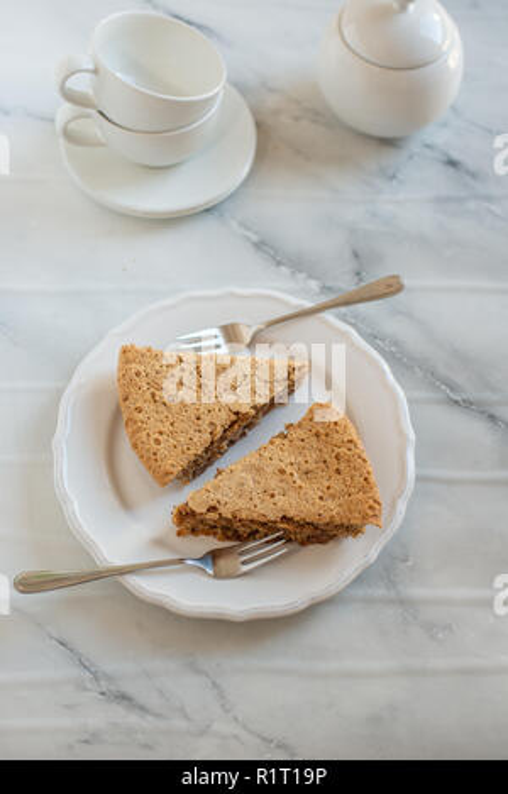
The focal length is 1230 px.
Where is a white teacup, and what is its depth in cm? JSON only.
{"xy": [146, 73], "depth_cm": 81.0}
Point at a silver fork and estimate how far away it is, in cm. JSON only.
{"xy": [207, 562], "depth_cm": 68.7}
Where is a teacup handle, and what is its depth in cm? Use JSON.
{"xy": [68, 73], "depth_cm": 75.3}
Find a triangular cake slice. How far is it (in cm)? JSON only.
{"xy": [290, 486], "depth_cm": 71.1}
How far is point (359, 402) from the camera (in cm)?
74.5
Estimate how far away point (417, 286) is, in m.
0.812
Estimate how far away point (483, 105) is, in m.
0.888
